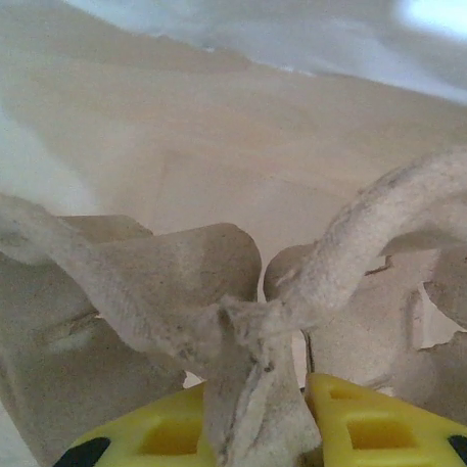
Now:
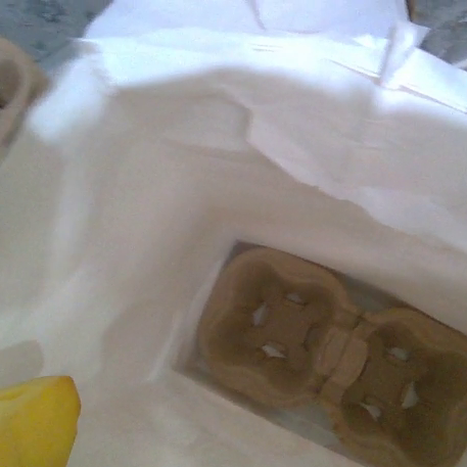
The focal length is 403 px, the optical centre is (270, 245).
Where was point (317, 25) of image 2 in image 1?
out of view
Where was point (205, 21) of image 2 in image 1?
out of view
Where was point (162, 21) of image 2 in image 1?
out of view
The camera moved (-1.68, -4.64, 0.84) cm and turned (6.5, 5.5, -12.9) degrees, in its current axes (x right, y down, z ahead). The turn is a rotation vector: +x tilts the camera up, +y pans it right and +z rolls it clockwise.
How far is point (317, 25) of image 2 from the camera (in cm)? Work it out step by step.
Same point in image 1: out of view, so can't triangulate
Estimated depth ≈ 35.6 cm
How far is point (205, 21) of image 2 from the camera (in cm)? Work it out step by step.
Same point in image 1: out of view, so can't triangulate
Estimated depth ≈ 35.1 cm
